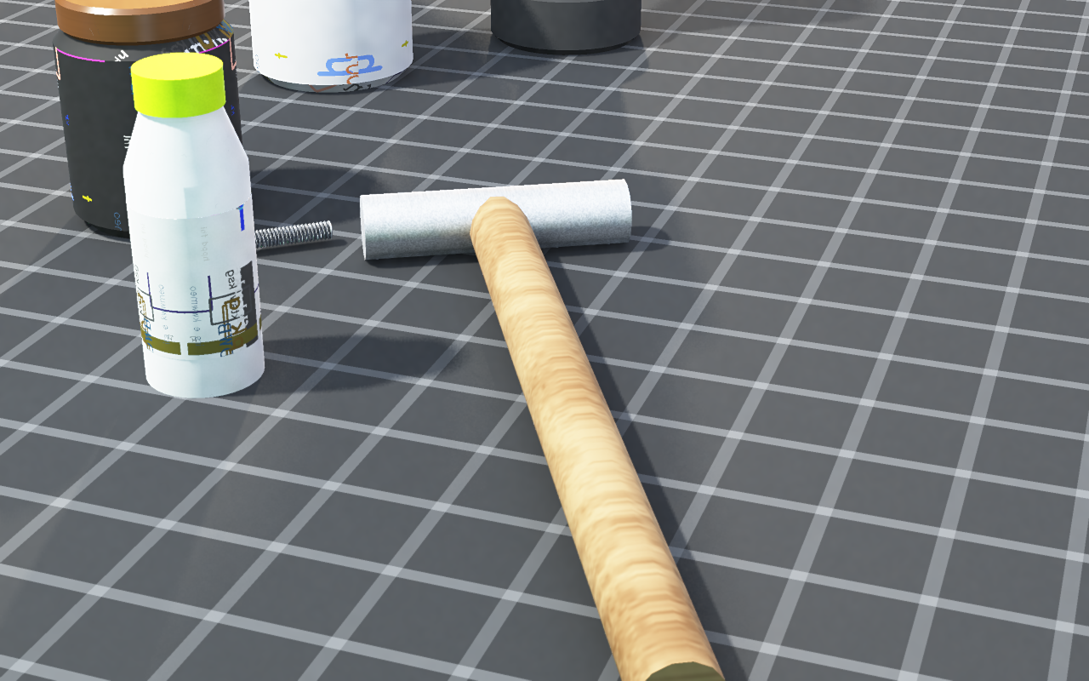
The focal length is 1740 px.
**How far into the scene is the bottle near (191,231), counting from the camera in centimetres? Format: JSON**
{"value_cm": 58}

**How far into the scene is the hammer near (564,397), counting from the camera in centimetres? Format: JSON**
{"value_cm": 56}

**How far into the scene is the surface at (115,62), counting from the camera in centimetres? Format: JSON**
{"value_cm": 70}

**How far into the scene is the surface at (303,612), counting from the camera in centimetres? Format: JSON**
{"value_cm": 49}

